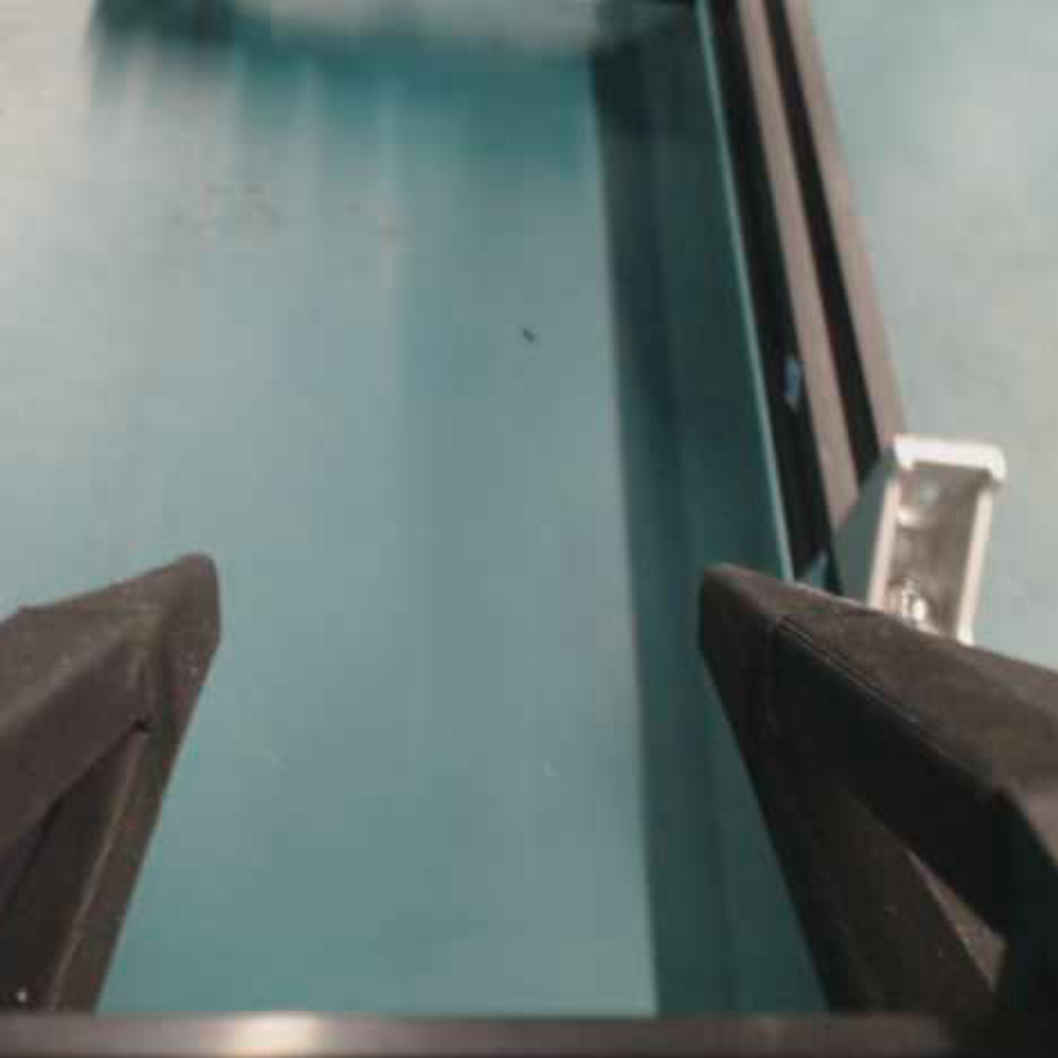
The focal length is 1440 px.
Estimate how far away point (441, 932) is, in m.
0.24
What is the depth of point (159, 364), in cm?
30.4
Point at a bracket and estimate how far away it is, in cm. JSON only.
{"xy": [926, 531], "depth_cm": 24.6}
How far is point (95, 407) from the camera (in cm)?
29.4
